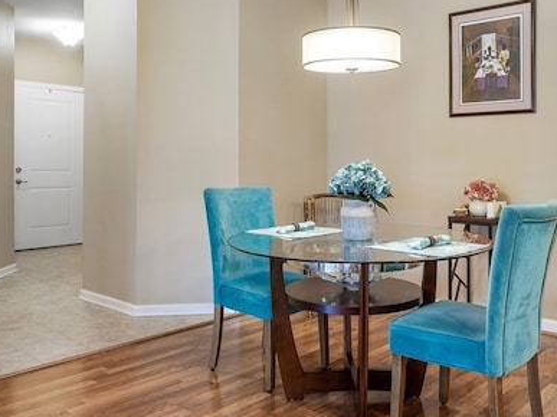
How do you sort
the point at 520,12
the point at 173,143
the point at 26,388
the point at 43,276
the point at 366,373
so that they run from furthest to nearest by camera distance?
the point at 43,276, the point at 173,143, the point at 520,12, the point at 26,388, the point at 366,373

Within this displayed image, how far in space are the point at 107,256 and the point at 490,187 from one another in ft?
9.28

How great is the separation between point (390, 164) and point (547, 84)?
1.31 metres

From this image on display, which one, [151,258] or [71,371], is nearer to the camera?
[71,371]

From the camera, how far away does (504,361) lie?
1888 mm

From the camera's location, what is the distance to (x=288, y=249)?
238 centimetres

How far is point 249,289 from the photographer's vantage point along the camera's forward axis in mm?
2743

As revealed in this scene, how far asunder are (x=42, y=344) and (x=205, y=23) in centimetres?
235

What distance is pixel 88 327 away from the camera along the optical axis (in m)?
3.82

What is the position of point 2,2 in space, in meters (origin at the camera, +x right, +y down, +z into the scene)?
(-2.60, -1.96, 5.33)

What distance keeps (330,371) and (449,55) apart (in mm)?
2389

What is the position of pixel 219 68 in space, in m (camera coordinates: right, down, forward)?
(-0.42, -1.02, 3.98)

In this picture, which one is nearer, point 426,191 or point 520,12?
point 520,12

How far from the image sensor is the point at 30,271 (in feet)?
19.0

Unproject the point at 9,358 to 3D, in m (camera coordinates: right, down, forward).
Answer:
(-1.47, 0.82, 3.24)

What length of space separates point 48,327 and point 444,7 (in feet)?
11.5

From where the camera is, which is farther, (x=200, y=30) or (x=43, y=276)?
(x=43, y=276)

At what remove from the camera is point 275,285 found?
254cm

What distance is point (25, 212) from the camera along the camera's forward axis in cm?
713

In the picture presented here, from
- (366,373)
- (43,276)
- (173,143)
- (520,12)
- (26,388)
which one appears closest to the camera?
(366,373)

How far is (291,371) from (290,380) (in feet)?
0.13

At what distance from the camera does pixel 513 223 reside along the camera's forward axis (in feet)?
5.85

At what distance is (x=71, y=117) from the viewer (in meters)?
7.47
